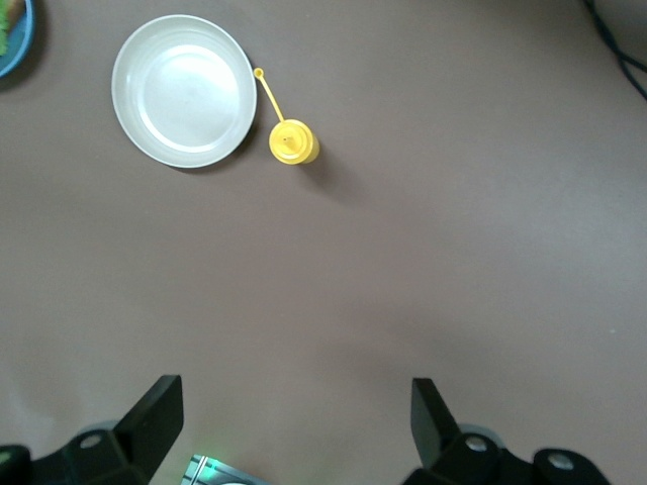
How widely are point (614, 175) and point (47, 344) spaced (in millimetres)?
910

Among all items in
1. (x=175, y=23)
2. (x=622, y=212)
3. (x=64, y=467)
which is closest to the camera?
(x=64, y=467)

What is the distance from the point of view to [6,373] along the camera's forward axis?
642mm

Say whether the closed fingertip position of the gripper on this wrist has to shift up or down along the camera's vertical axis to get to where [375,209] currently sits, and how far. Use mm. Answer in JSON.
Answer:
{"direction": "up", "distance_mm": 110}

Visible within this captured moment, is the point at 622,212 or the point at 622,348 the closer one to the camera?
the point at 622,212

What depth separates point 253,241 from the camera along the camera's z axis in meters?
0.591

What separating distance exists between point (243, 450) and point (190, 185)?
447mm

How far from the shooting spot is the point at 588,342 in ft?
1.980

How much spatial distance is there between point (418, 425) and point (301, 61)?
1.700ft

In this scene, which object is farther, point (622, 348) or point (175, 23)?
point (622, 348)

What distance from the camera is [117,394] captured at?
64.5 cm

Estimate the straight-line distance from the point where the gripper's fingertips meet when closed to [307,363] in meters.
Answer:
0.478

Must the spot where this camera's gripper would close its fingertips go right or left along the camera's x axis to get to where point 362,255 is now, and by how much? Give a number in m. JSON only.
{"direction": "right", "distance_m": 0.065}

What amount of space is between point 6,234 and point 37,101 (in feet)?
0.692

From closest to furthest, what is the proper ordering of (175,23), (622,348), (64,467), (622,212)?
(64,467)
(175,23)
(622,212)
(622,348)

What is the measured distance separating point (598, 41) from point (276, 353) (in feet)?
2.104

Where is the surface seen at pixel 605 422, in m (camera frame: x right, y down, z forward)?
(0.451, 0.289, 0.627)

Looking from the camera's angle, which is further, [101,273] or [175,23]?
[101,273]

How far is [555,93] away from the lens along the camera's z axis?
539mm

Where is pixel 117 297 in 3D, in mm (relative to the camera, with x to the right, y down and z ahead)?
(-329, 84, 614)

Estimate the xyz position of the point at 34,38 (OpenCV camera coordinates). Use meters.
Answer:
(-0.410, -0.289, 0.547)

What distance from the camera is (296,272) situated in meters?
0.596

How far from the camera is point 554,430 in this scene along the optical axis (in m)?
0.632

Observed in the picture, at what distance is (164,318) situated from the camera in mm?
618

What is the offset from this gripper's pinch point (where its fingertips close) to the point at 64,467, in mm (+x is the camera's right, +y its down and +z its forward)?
(-56, -3, -65)

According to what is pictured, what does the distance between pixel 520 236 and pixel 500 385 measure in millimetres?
241

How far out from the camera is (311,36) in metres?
0.535
